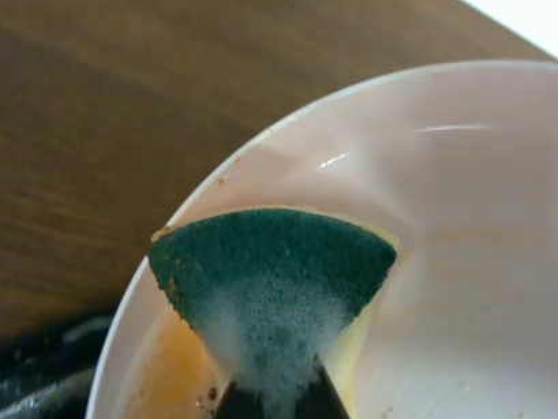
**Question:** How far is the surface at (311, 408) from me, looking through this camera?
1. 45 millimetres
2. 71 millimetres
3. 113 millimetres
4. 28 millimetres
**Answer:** 2

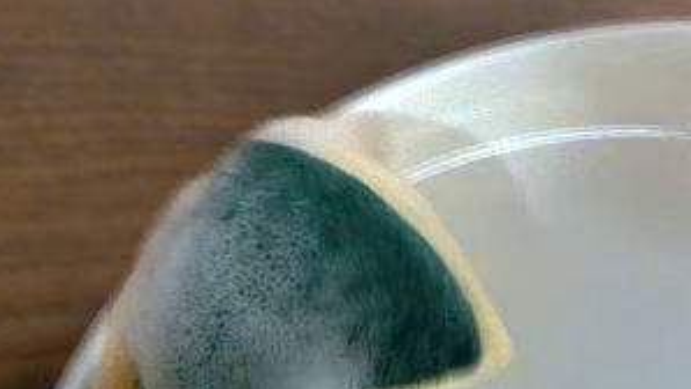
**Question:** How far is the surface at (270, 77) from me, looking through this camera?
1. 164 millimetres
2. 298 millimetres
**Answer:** 1

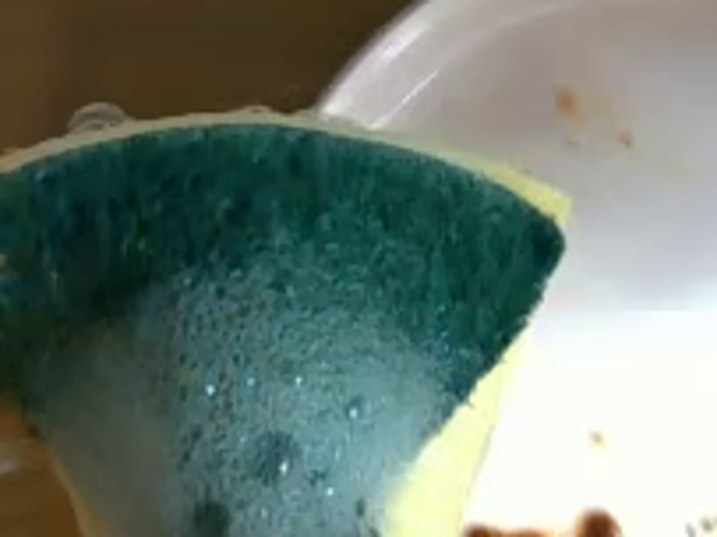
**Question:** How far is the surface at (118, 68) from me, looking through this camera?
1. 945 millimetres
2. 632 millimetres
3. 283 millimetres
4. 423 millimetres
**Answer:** 3

